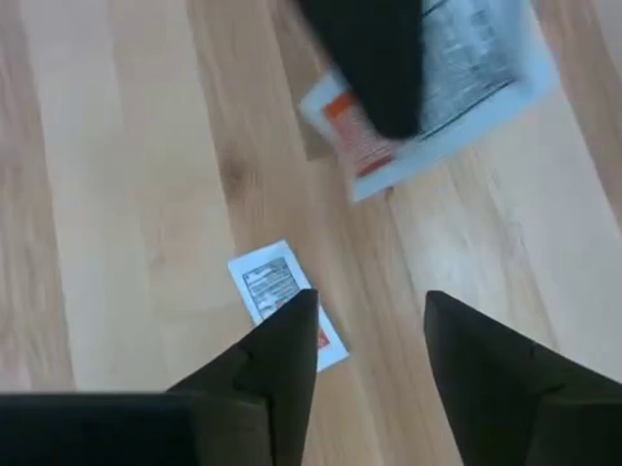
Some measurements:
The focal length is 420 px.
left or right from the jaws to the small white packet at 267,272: left
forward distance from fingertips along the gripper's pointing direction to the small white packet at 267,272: 8.4 centimeters
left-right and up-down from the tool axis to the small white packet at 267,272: left: 4.2 centimeters / down: 3.1 centimeters
